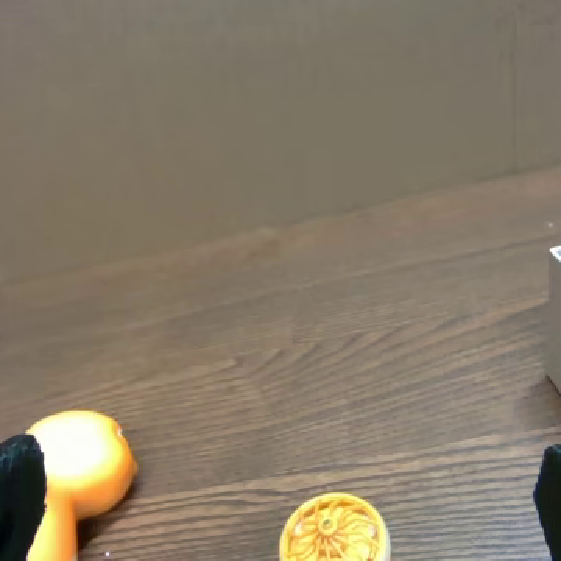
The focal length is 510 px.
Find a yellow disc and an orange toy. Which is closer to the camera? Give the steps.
Yellow disc: at (335, 527), depth: about 23.7 cm
Orange toy: at (91, 466), depth: about 27.9 cm
Depths: 23.7 < 27.9
Closer to the camera: yellow disc
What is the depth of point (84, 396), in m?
0.407
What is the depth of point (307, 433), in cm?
32.2
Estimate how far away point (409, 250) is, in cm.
49.1
